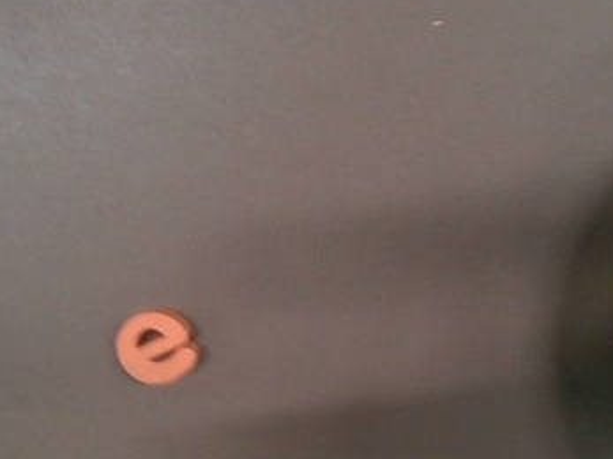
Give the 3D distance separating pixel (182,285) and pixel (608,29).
167 millimeters.
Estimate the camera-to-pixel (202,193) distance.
234 millimeters.
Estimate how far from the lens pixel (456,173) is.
234 millimeters.
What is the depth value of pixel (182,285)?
238 millimeters.
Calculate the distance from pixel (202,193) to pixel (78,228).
44 millimeters.
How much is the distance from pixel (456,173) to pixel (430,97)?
27 millimeters.
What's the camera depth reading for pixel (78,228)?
236 millimeters.
